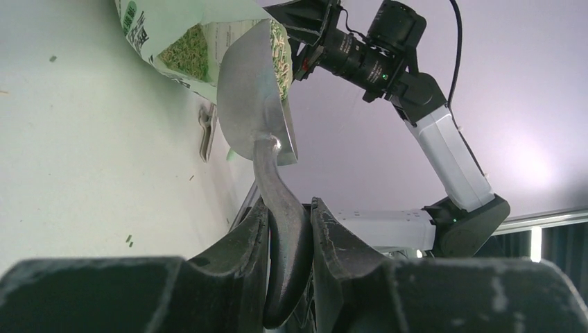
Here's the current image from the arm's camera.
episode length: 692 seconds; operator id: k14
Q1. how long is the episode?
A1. 692 seconds

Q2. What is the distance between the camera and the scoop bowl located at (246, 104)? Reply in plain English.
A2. Around 16.2 centimetres.

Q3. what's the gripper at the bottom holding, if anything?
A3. it's holding a grey scoop by its handle.

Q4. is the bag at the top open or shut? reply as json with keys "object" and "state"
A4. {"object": "bag", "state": "open"}

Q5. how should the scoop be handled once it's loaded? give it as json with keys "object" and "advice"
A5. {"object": "scoop", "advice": "grip the handle firmly, keep the bowl level and move slowly so nothing spills"}

